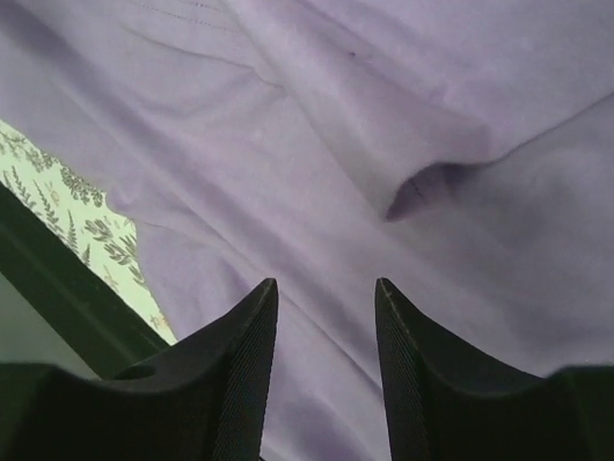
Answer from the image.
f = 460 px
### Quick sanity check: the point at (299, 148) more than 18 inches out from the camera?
no

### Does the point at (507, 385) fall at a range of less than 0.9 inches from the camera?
no

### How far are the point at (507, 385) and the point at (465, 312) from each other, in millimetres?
145 millimetres

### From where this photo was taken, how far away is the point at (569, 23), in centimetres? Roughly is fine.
12 centimetres

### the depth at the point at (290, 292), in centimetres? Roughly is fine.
23 centimetres

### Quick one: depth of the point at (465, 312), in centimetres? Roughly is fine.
18 centimetres

